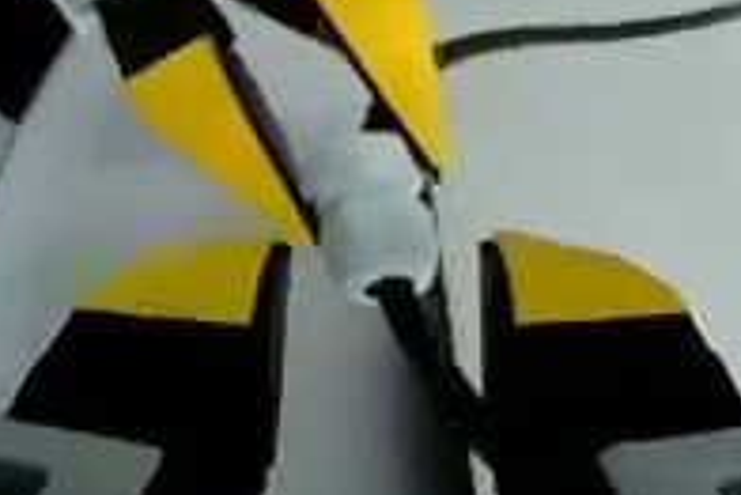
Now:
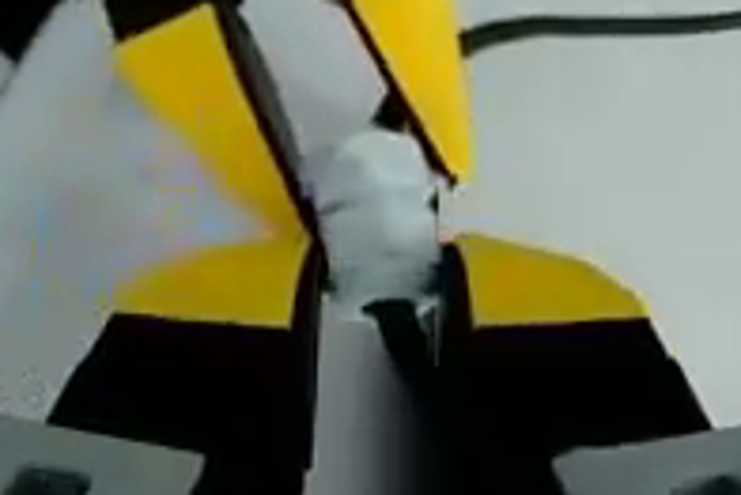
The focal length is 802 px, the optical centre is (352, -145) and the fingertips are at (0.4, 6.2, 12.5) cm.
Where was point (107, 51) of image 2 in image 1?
[117, 85]
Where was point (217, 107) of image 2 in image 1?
[221, 131]
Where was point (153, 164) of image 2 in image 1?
[168, 184]
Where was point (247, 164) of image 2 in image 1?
[253, 178]
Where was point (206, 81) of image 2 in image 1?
[209, 108]
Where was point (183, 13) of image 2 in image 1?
[183, 46]
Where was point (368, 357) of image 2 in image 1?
[370, 353]
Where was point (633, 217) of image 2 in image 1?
[622, 205]
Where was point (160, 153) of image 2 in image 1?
[174, 173]
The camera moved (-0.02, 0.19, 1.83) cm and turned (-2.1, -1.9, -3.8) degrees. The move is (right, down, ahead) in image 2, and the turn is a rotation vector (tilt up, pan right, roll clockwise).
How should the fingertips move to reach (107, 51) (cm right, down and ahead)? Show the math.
Same point in image 1: (117, 85)
Lens distortion: too large to triangulate
Estimated depth ≈ 32.9 cm
Right of the camera ≈ -10.6 cm
Down from the camera ≈ 8.5 cm
Offset = (right, down, depth) - fingertips = (-10.6, 8.5, 32.9) - (0.4, 6.2, 12.5) = (-11.0, 2.3, 20.4) cm
Between the fingers? no
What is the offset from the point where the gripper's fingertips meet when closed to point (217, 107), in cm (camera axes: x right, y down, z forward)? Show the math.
Same point in image 1: (221, 131)
Lens distortion: too large to triangulate
Estimated depth ≈ 14.7 cm
Right of the camera ≈ -2.6 cm
Down from the camera ≈ 4.8 cm
Offset = (right, down, depth) - fingertips = (-2.6, 4.8, 14.7) - (0.4, 6.2, 12.5) = (-3.0, -1.4, 2.2) cm
Between the fingers? no
